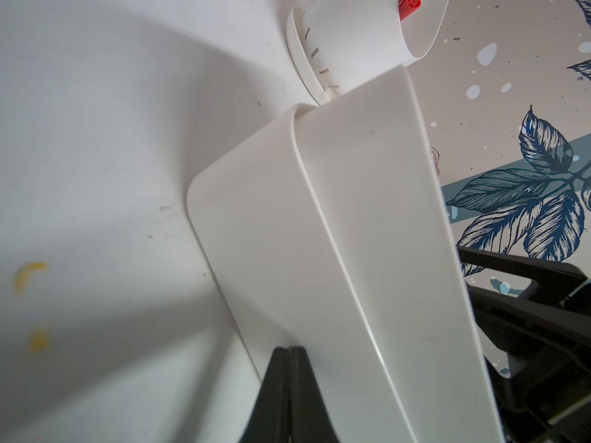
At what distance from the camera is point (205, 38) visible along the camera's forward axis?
0.496 feet

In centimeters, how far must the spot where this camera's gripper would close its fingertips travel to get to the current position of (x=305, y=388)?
2.4

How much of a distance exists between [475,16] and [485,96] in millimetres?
140

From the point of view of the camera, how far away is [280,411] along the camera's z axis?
2.58 inches

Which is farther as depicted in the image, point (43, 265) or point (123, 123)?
point (123, 123)

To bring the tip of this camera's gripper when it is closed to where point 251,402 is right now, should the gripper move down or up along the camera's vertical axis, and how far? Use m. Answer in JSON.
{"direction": "down", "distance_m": 0.025}

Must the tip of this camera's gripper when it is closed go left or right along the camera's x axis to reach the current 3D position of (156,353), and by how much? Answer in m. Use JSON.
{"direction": "left", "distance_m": 0.046}

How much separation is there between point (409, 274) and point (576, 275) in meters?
0.159

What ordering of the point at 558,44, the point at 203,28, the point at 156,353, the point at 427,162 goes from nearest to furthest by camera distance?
the point at 427,162
the point at 156,353
the point at 203,28
the point at 558,44

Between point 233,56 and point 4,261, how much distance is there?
6.45 inches

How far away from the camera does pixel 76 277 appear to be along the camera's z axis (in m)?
0.071

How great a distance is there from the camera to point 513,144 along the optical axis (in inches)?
19.60

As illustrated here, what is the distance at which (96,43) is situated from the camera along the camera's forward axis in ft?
0.306

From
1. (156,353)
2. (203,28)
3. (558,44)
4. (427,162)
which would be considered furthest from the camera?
(558,44)

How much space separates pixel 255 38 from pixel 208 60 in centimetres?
8.7

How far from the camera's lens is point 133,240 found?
0.086m

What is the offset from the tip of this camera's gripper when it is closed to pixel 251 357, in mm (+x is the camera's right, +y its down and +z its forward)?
(-19, 10, 18)

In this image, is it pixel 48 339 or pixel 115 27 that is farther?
pixel 115 27

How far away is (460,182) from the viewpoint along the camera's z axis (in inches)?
21.89

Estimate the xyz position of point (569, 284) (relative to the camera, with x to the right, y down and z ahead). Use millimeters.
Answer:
(168, 36, 155)

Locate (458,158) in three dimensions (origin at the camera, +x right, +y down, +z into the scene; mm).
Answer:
(356, -129, 545)

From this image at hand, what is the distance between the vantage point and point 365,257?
0.243 feet

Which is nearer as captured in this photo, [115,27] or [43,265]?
[43,265]

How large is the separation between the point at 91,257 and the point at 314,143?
74 mm

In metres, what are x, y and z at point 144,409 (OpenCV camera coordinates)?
(-0.047, 0.054, 0.077)

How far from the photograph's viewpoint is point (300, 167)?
0.225 ft

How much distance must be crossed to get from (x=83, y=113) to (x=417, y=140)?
4.16 inches
